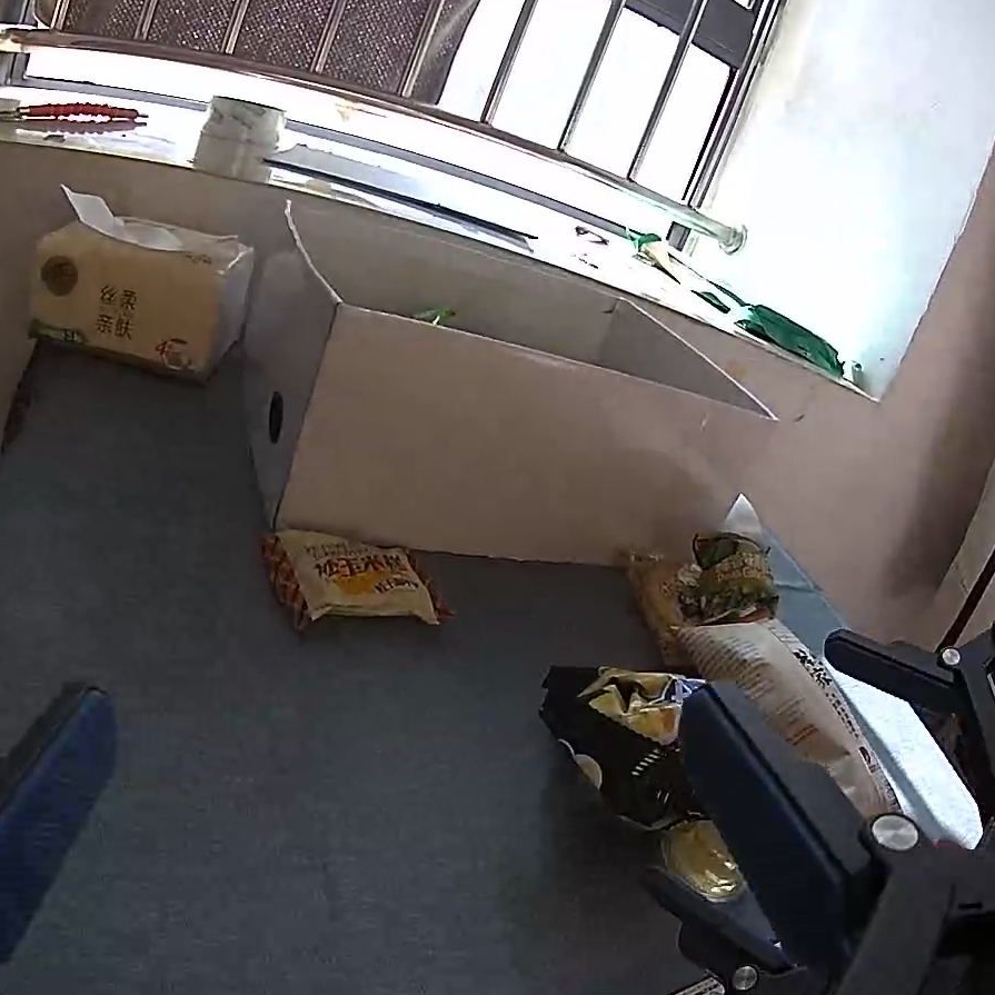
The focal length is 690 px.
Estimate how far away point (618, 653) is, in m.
0.337
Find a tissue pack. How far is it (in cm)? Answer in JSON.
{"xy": [139, 309], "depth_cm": 39.9}
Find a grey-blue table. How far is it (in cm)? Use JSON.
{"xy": [250, 832], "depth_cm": 19.6}
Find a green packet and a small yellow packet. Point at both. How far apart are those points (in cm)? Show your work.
Green packet: at (728, 576), depth ≈ 35.5 cm
Small yellow packet: at (356, 581), depth ≈ 29.1 cm
Offset across the image ≈ 20.5 cm
Depth offset = 35.5 − 29.1 = 6.4 cm
Total distance = √(offset across the image² + depth offset²) = √(20.5² + 6.4²) = 21.5 cm
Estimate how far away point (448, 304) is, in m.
0.493
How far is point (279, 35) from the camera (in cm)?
77.5
